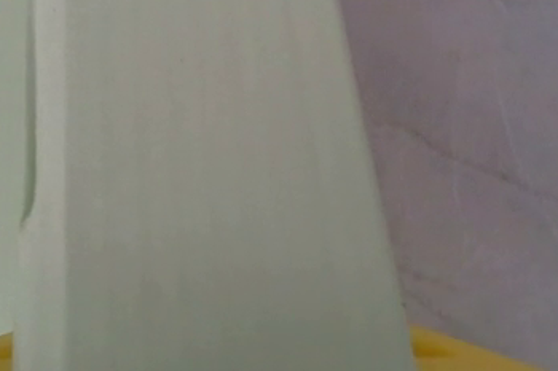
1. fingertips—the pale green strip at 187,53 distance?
~49 millimeters
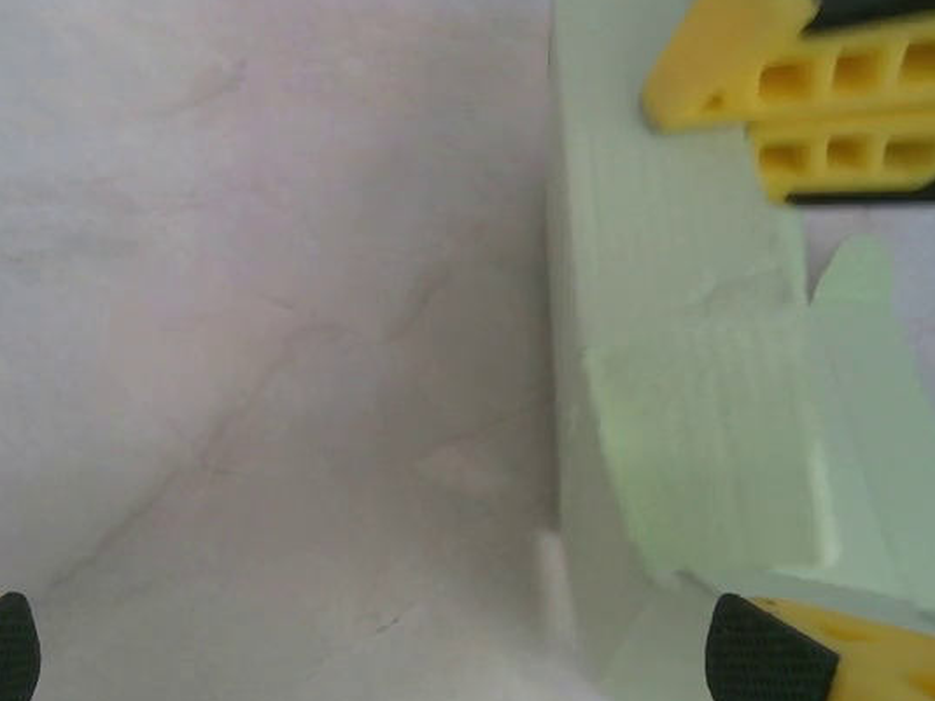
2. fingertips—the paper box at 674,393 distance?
~77 millimeters
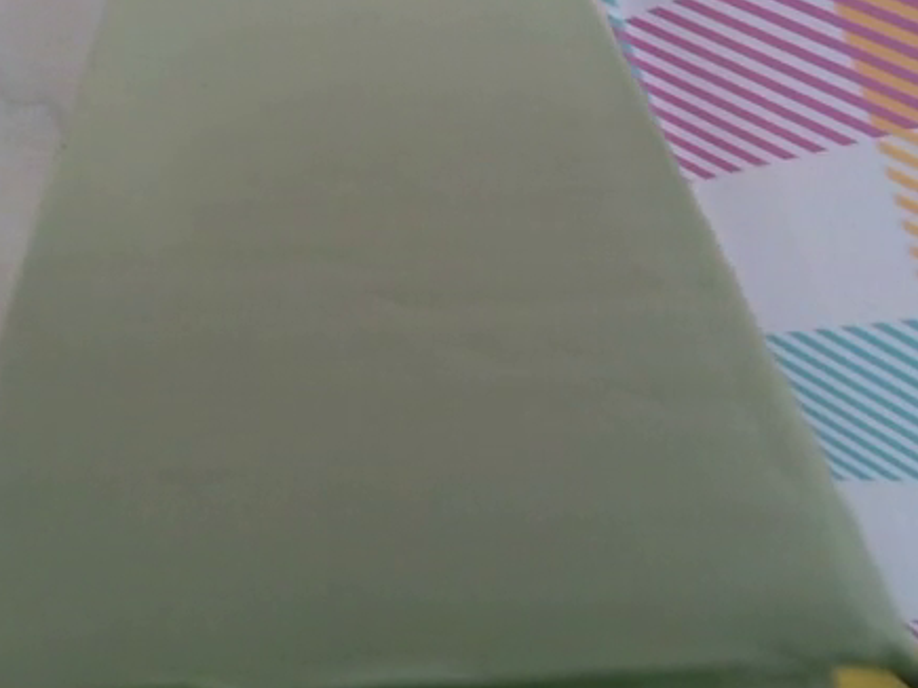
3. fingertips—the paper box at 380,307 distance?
~44 millimeters
